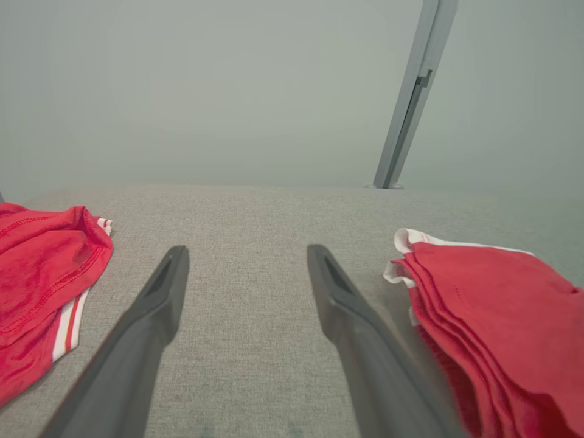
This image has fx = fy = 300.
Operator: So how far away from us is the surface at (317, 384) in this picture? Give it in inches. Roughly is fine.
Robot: about 7 inches
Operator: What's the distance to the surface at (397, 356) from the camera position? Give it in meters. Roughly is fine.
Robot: about 0.07 meters
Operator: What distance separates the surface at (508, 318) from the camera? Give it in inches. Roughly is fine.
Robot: about 7 inches
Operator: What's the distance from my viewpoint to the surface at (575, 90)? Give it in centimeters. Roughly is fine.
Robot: about 72 centimeters
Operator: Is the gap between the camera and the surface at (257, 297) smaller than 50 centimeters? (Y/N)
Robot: Y
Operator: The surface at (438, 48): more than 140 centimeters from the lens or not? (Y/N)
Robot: N
